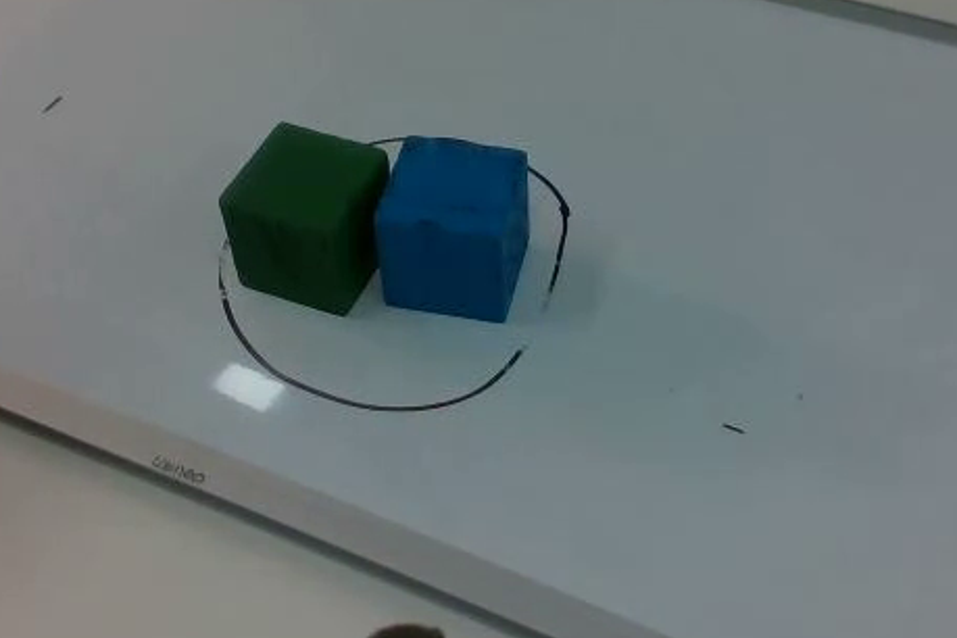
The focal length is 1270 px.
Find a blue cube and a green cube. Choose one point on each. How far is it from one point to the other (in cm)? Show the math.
Blue cube: at (453, 211), depth: about 47.4 cm
Green cube: at (301, 205), depth: about 48.2 cm
Offset in the image plane: about 5.8 cm
Depth offset = 48.2 - 47.4 = 0.8 cm
Total distance = sqrt(offset in the image plane^2 + depth offset^2) = sqrt(5.8^2 + 0.8^2) = 5.9 cm
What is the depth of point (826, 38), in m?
0.628
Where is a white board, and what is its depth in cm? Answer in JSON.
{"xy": [839, 215], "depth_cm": 54.5}
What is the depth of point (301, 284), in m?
0.504
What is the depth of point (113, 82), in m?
0.618
